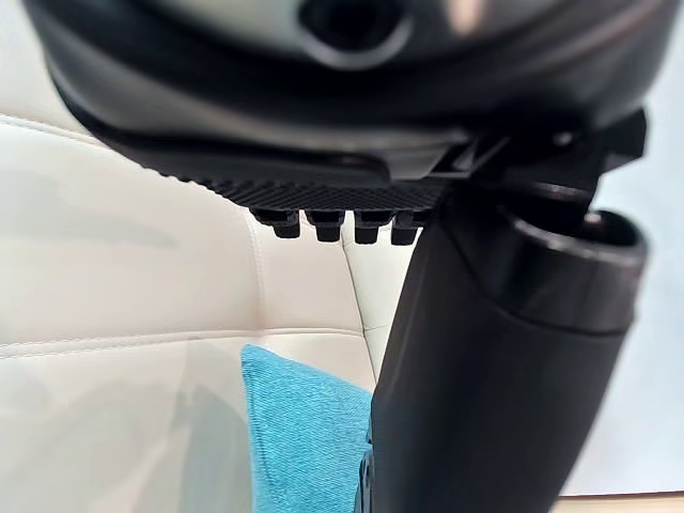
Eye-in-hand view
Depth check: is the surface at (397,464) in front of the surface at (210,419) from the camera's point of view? Yes
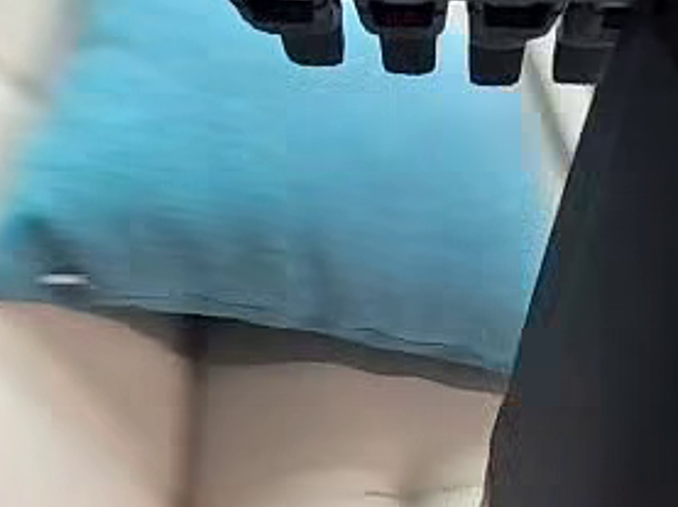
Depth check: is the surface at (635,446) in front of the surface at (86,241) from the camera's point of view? Yes
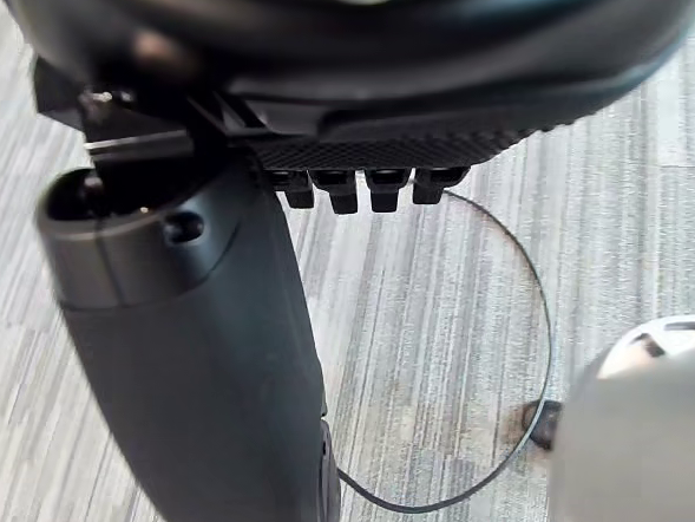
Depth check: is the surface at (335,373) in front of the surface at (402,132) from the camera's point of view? No
